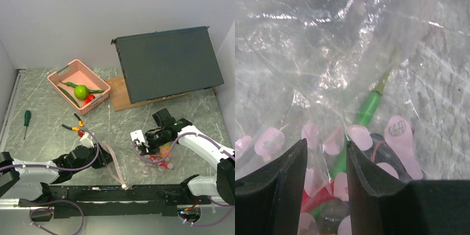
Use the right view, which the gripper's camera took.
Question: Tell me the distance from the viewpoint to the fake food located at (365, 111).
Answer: It's about 217 mm away.

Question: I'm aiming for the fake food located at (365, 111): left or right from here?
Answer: The answer is right.

